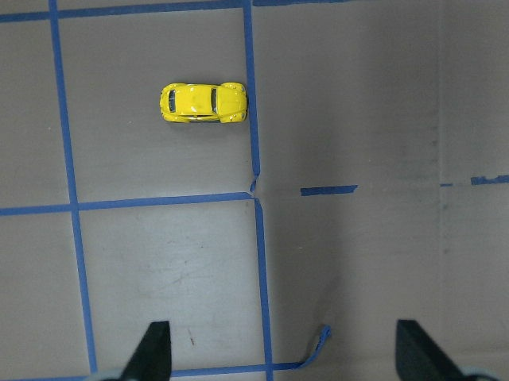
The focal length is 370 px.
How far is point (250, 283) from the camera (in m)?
0.497
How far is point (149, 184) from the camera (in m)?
0.483
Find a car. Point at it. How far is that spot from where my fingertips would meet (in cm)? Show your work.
Where the fingertips would meet: at (285, 323), depth ≈ 16.0 cm
Car: at (186, 102), depth ≈ 43.3 cm
Forward = object depth − fingertip depth = 43.3 − 16.0 = 27.3 cm
Right of the fingertips ≈ -9.6 cm
Down from the fingertips ≈ -16.2 cm
Total distance = √(forward² + right² + down²) = √(27.3² + (-9.6)² + (-16.2)²) = 33.2 cm
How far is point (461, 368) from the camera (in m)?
0.512
